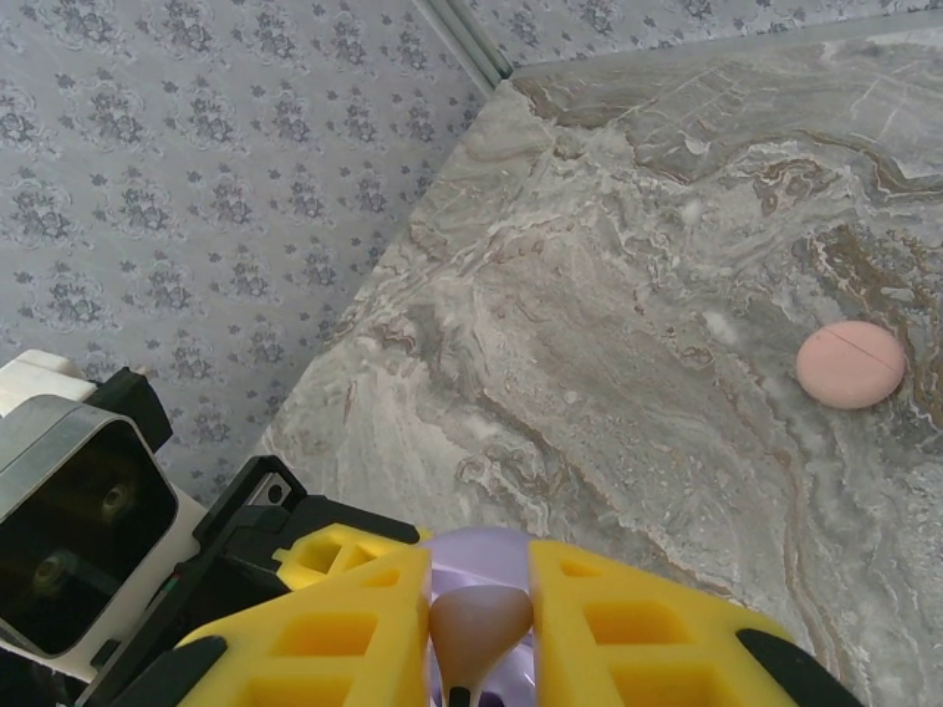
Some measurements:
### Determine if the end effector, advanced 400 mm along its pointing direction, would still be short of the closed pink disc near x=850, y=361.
Nope

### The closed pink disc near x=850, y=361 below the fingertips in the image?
Nope

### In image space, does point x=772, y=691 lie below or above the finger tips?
Below

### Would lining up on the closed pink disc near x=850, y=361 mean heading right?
Yep

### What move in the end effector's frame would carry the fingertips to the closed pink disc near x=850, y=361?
Right 198 mm, down 60 mm, forward 200 mm

